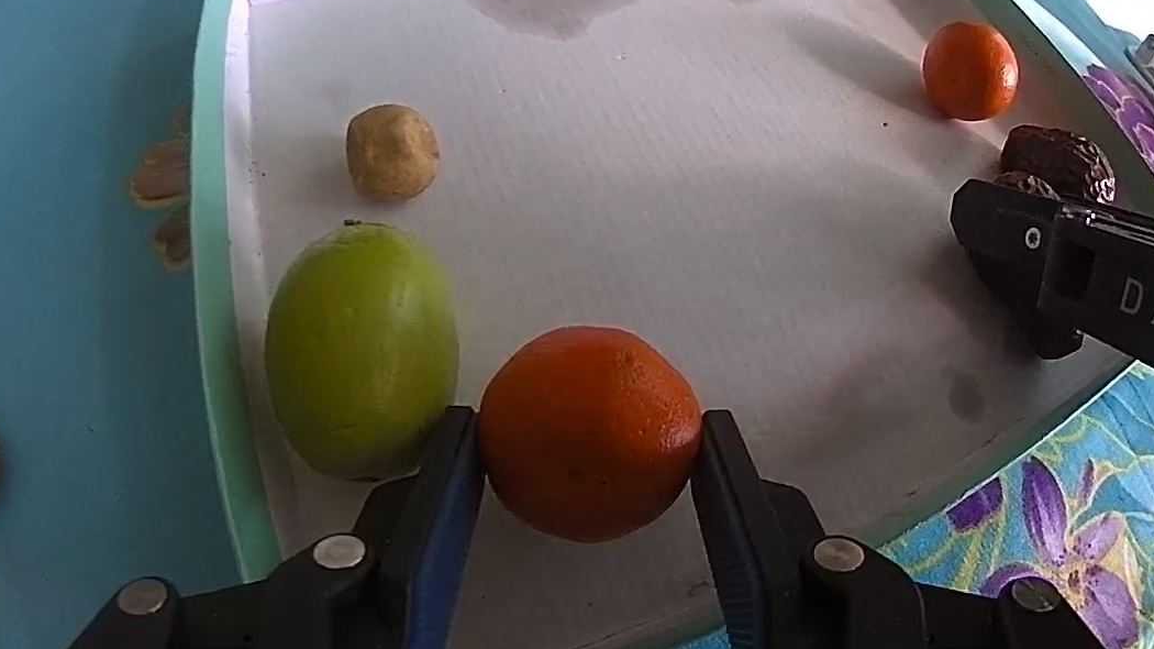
Q1. If a hand at the photo's centre retreats from the green fruit located at (363, 333), does it go left or right?
A1. right

Q2. Moving sideways at a steady speed, the yellowish-brown round fruit located at (394, 150) would exit the picture quickest by heading which way, left or right?
A2. left

Q3. With col = 1 - int(2 * x / width), which index would the yellowish-brown round fruit located at (394, 150) get, column 1 or column 0?
A3. column 1

